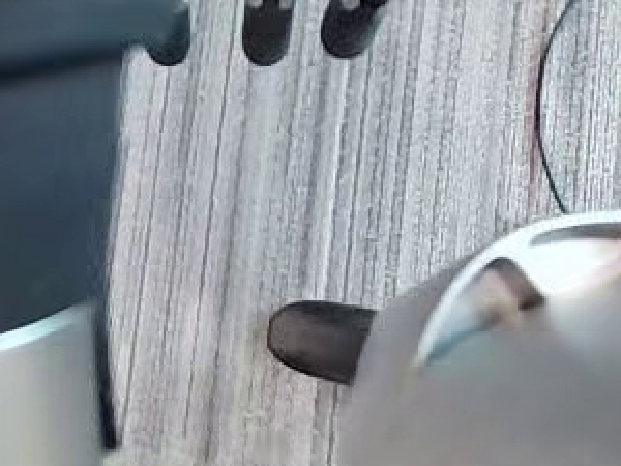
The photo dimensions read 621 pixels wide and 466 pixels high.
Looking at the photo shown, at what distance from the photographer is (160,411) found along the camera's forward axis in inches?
21.85

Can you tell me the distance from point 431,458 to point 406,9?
474mm

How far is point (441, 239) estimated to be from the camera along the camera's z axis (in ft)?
1.835

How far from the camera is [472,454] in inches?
6.92

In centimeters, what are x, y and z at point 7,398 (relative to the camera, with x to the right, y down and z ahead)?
(-4.5, 2.5, 8.9)

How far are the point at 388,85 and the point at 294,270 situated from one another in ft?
0.595

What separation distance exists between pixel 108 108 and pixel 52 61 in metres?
0.016

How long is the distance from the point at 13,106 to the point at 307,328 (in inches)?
17.60

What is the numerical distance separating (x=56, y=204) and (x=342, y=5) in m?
0.129

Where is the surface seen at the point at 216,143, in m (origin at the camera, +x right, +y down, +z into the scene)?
(-0.086, -0.082, 0.573)

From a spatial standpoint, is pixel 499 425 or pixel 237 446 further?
pixel 237 446

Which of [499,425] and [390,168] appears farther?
[390,168]

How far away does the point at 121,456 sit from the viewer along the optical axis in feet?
1.815

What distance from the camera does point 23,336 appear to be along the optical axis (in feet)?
0.290

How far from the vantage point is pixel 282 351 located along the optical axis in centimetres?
53.8

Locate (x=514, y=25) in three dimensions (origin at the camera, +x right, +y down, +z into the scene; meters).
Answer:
(0.169, -0.177, 0.575)

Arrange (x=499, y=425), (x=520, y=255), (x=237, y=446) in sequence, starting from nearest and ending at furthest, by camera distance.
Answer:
(x=499, y=425), (x=520, y=255), (x=237, y=446)

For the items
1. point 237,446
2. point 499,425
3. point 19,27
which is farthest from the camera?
point 237,446

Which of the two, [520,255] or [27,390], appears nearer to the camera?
[27,390]

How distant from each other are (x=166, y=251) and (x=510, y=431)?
0.432 metres

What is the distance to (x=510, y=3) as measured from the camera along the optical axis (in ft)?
1.890

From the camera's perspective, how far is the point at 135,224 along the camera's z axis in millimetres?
571

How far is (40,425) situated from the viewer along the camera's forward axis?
92mm
